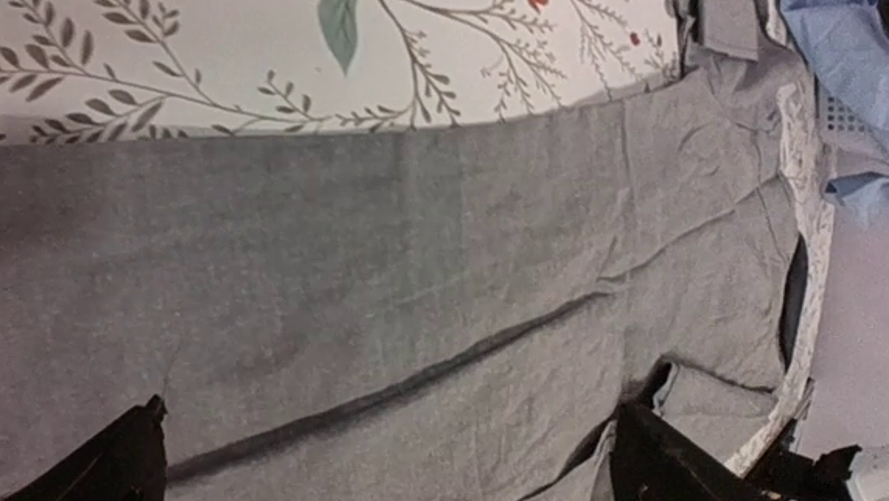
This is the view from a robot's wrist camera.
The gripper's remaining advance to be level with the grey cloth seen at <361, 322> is 8.2 cm.
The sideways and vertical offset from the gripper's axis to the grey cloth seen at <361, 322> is 1.0 cm left and 4.1 cm down.
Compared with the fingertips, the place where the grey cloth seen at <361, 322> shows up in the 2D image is higher.
